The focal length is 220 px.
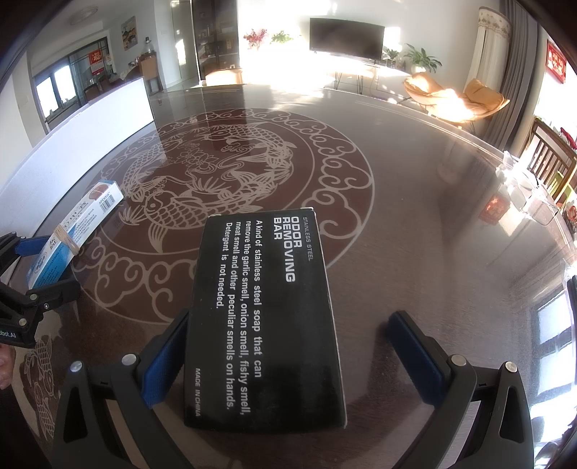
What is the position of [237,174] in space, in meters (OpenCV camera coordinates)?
(-0.051, -0.068, 0.193)

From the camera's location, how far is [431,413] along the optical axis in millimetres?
77

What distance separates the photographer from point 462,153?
0.829 ft

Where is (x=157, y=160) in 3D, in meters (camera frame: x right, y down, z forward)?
(-0.165, -0.106, 0.220)

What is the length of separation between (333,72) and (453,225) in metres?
2.75

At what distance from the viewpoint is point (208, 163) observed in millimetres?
206

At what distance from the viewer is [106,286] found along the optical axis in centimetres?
12.3

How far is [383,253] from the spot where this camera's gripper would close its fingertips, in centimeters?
7.0

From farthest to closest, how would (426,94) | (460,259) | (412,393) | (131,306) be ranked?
(426,94) > (460,259) > (131,306) > (412,393)

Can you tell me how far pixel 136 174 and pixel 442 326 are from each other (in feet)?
1.06

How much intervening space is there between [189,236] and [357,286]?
0.395 ft

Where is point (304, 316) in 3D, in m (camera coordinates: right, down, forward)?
(0.005, 0.027, 0.084)

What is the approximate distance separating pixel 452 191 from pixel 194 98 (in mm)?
533

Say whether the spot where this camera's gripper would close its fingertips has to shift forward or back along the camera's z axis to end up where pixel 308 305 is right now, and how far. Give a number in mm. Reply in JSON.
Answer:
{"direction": "back", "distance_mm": 43}

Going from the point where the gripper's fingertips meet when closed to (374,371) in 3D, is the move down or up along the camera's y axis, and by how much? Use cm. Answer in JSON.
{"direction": "down", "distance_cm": 2.8}

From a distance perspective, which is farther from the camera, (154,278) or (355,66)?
(355,66)

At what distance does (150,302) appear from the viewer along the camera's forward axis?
0.389 ft

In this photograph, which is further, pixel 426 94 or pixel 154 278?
pixel 426 94

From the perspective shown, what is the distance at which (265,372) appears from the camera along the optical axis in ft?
0.23

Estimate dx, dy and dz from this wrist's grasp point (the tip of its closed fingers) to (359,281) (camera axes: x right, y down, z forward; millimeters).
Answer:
(39, -16, 0)

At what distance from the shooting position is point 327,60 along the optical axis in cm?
190.1

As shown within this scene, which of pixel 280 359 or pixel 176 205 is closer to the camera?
pixel 280 359

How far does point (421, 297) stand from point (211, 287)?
0.12 m

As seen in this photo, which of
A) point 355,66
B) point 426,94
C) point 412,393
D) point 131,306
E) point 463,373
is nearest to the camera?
point 463,373

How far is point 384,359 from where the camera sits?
0.10m

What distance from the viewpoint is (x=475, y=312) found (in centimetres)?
11.1

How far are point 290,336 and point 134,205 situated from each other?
194mm
